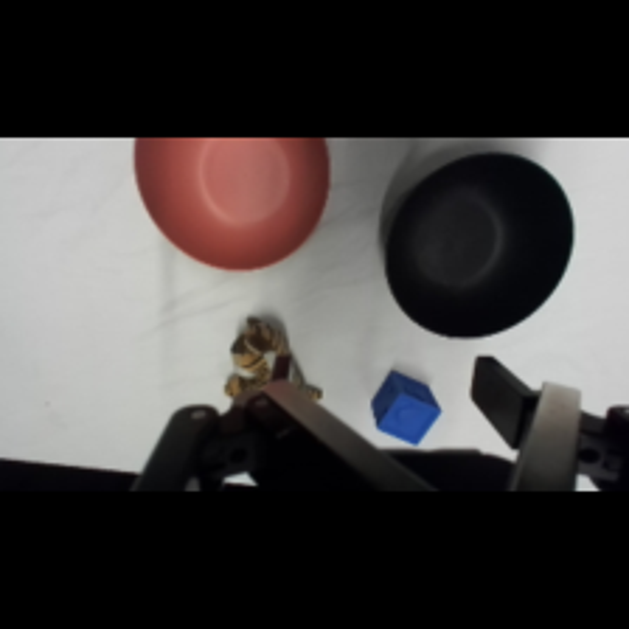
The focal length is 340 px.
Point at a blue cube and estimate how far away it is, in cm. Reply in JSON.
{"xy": [405, 408], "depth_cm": 38.8}
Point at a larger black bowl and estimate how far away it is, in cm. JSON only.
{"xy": [478, 242], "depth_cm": 37.5}
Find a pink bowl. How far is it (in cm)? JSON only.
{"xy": [231, 197], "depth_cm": 36.0}
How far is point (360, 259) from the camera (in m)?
0.386
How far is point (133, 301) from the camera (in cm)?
40.3
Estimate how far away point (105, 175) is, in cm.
35.7
